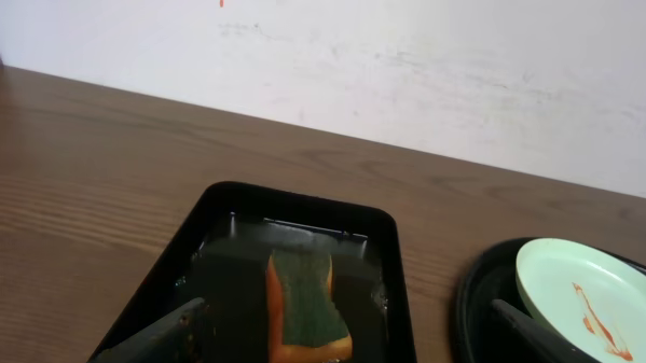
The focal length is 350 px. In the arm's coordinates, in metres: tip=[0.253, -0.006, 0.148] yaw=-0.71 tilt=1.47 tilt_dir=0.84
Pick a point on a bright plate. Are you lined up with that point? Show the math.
Bright plate: at (590, 297)
Going straight down, the gripper lands: below the image
Offset right in the image ≈ 0.298 m
Offset up in the image ≈ 0.192 m
Image right, in the arm's axes = (cos(yaw), sin(yaw)) = (cos(-0.71), sin(-0.71)) = (0.758, -0.652)
Image up, in the arm's axes = (-sin(yaw), cos(yaw)) = (0.652, 0.758)
Move = offset right × image right + offset up × image up = 0.298 × (0.758, -0.652) + 0.192 × (0.652, 0.758) = (0.351, -0.049) m
New position = tip + move = (0.253, -0.006) + (0.351, -0.049) = (0.604, -0.055) m
Length of the move = √(0.351² + (-0.049)²) = 0.354 m
Lined up (within 0.02 m)? 0.354 ≥ 0.02, so no
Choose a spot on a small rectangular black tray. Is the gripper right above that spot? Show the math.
Small rectangular black tray: at (238, 198)
Going straight down, the gripper lands: below the image
Offset right in the image ≈ -0.083 m
Offset up in the image ≈ 0.233 m
Image right, in the arm's axes = (cos(yaw), sin(yaw)) = (cos(-0.71), sin(-0.71)) = (0.758, -0.652)
Image up, in the arm's axes = (-sin(yaw), cos(yaw)) = (0.652, 0.758)
Move = offset right × image right + offset up × image up = -0.083 × (0.758, -0.652) + 0.233 × (0.652, 0.758) = (0.089, 0.231) m
New position = tip + move = (0.253, -0.006) + (0.089, 0.231) = (0.342, 0.225) m
Length of the move = √(0.089² + 0.231²) = 0.248 m
Lined up (within 0.02 m)? 0.248 ≥ 0.02, so no
